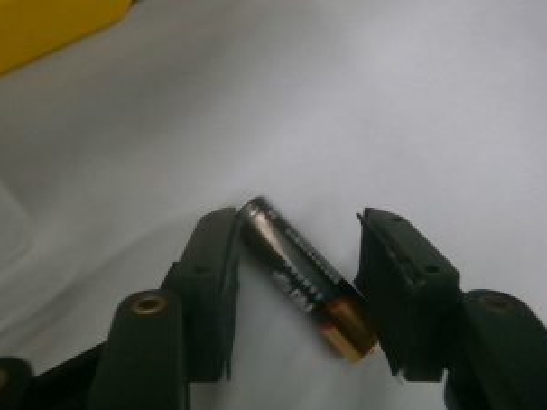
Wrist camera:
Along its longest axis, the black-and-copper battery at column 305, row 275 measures 4.8cm.
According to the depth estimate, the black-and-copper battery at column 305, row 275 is 9.7cm from the camera.
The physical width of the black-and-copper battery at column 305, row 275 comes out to 1.2cm.
